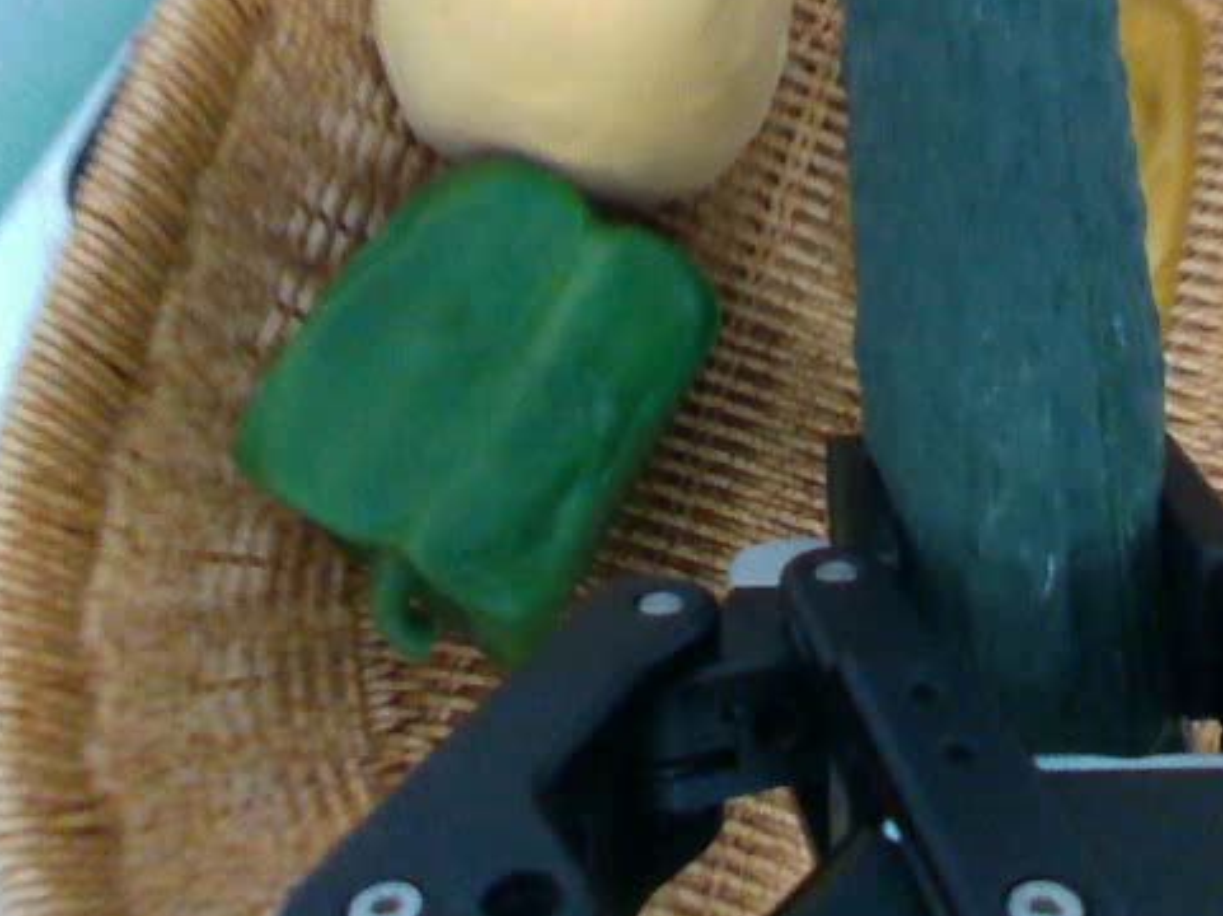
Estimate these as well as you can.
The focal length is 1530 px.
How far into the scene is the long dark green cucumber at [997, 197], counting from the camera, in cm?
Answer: 16.5 centimetres
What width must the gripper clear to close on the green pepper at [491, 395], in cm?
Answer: 6.2 centimetres
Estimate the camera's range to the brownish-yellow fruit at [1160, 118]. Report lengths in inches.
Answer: 10.8 inches
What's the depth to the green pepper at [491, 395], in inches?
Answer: 10.3 inches
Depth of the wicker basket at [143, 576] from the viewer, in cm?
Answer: 28.1 centimetres
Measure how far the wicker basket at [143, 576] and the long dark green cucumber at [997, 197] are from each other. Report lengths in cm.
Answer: 18.9 centimetres
